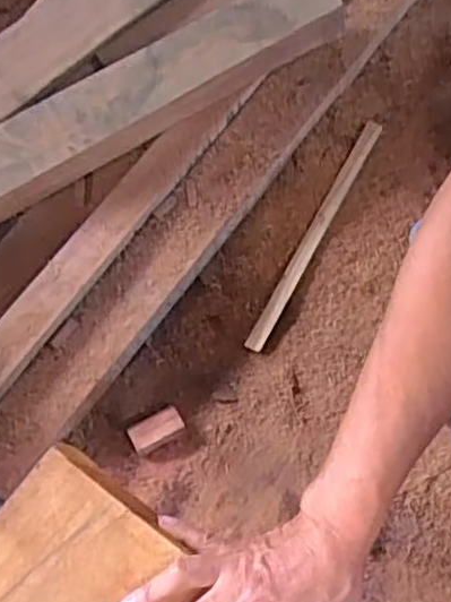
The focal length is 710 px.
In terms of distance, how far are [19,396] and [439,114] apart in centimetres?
105.2

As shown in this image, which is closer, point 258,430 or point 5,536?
point 5,536

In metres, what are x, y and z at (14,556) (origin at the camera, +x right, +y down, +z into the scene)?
(-0.149, 0.182, 0.519)

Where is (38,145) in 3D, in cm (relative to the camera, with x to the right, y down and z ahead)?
(-33.2, -27.9, 133.1)

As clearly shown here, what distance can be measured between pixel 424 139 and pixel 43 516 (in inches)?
49.29

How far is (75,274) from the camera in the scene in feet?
4.498

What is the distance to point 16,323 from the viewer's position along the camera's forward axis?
1.337 metres

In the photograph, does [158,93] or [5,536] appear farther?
[158,93]

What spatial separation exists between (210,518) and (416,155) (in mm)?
864

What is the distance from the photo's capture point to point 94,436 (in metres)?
1.405

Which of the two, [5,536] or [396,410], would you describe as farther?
[5,536]

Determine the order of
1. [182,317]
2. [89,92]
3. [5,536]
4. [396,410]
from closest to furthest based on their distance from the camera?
1. [396,410]
2. [5,536]
3. [89,92]
4. [182,317]

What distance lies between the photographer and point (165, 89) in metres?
1.363

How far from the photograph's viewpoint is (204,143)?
146.4 centimetres

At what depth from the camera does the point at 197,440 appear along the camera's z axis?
4.628 ft

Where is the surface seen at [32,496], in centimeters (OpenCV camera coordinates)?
(-13.8, 14.1, 52.8)

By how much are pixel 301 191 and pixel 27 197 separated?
55.7 cm

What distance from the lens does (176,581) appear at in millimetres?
488

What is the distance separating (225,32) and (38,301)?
0.623 meters

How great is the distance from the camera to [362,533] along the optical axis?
47.4cm

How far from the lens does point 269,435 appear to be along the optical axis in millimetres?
1413

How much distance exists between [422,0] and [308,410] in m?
1.004

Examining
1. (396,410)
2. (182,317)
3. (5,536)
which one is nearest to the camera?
(396,410)
